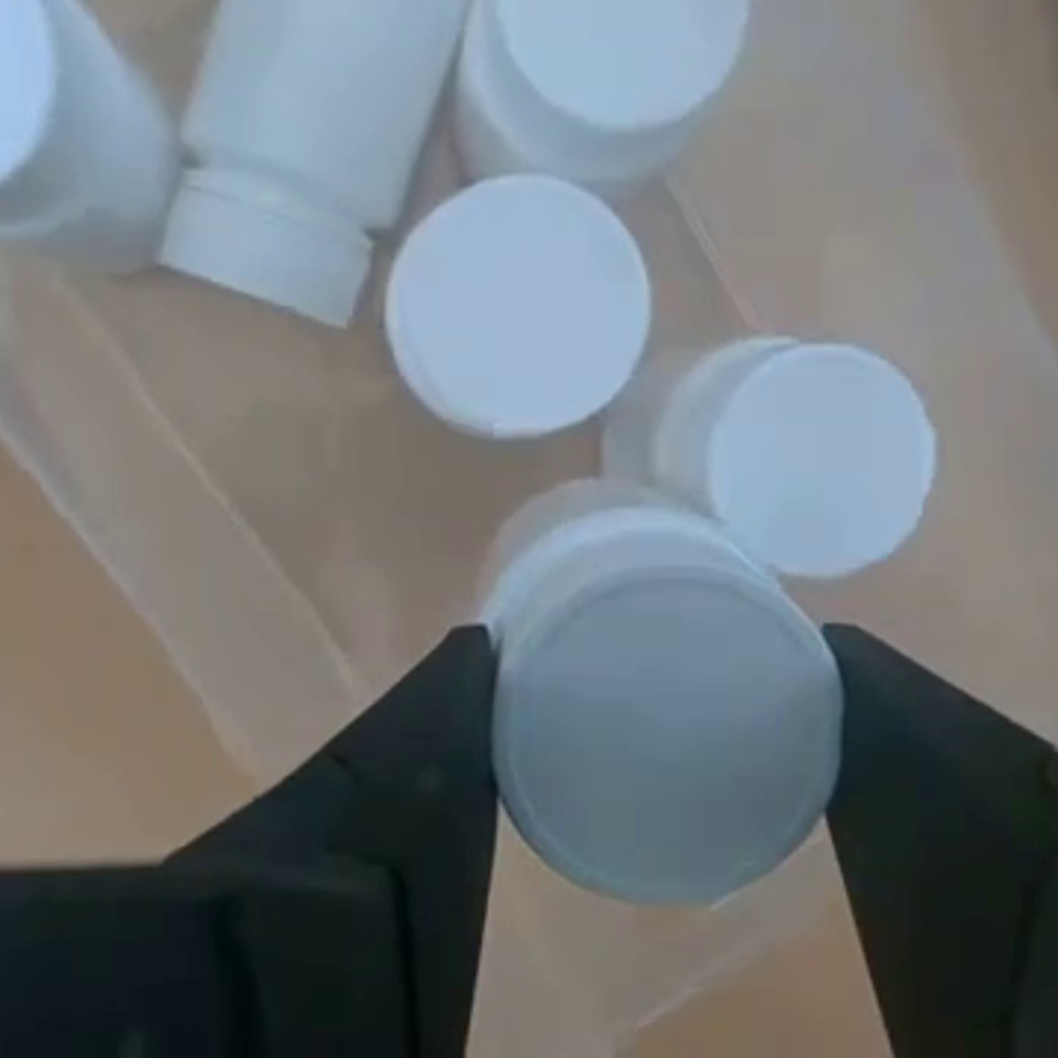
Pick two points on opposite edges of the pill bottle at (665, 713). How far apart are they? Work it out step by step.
Actual size ≈ 4.1 cm
Edges: (656, 509), (675, 902)
Apparent size = √((675 - 656)² + (902 - 509)²) = 393 px
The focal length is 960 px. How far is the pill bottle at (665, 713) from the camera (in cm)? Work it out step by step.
Distance from the camera = focal length × actual size / apparent size = 960 × 4.1 / 393 = 10.0 cm
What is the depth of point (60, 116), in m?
0.127
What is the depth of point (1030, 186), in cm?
21.8
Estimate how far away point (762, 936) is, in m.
0.239
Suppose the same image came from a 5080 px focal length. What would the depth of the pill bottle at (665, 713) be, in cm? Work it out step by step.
Distance from the camera = focal length × actual size / apparent size = 5080 × 4.1 / 393 = 53.0 cm
